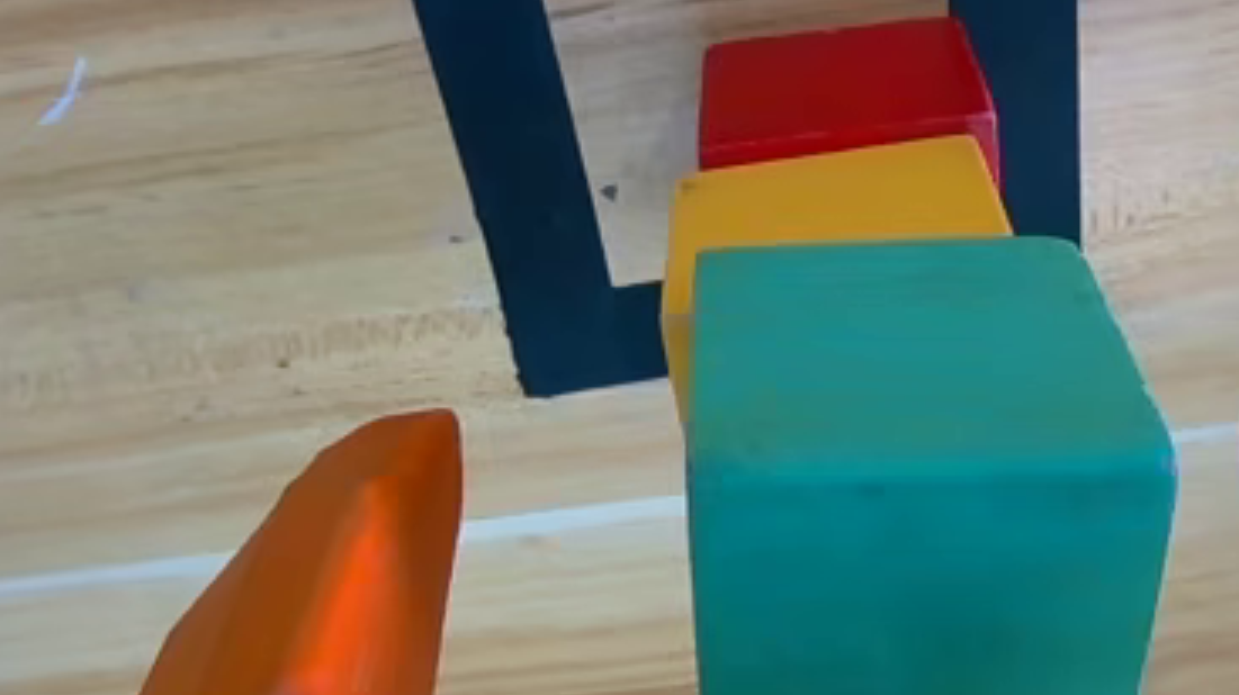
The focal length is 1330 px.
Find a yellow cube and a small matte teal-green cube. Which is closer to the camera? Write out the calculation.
Yellow cube: pixel (899, 190), depth ≈ 16.3 cm
Small matte teal-green cube: pixel (930, 453), depth ≈ 10.8 cm
Comparison: 10.8 < 16.3
Closer to the camera: small matte teal-green cube
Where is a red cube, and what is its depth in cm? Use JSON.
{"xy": [869, 82], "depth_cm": 18.8}
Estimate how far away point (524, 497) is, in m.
0.258
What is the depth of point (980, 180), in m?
0.163
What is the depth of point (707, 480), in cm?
10.7
